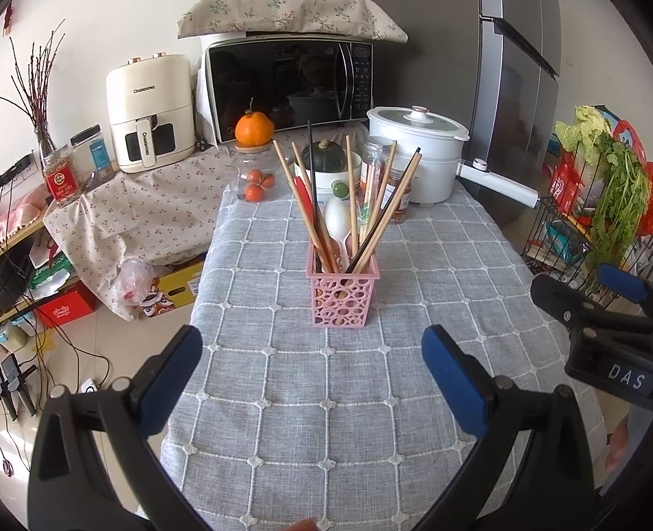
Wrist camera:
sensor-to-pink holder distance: 28.8 centimeters
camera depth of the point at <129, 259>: 53.2 centimeters
